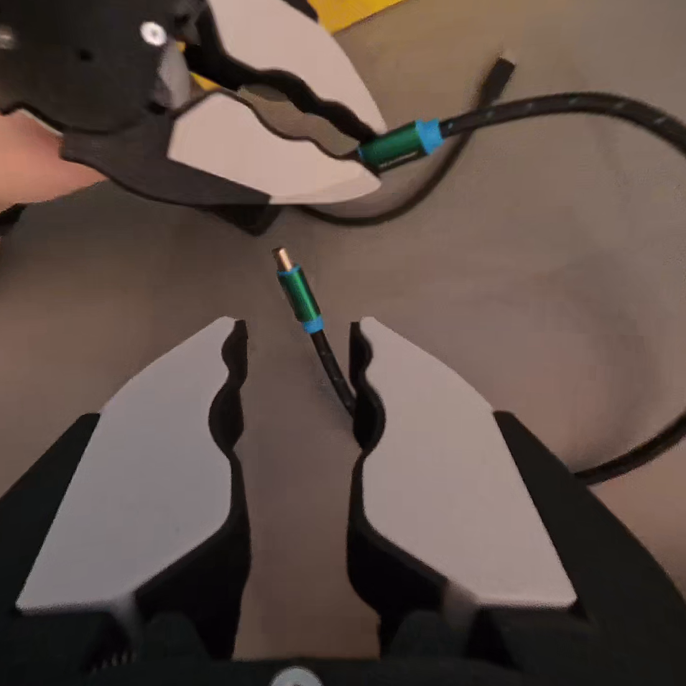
Out of the spot at <161, 83> and the spot at <560, 48>, which is closer in? The spot at <161, 83>
How far is the spot at <421, 530> from the spot at <560, 48>? Roughly 32.3 cm
Can you tell how far the spot at <411, 247> is from the camera? Roughly 29.0 cm
distance camera the spot at <565, 3> Roughly 31.0 cm
Say the depth of the spot at <421, 530>. Roughly 7.3 cm
i need the depth for the spot at <602, 473> Roughly 23.3 cm
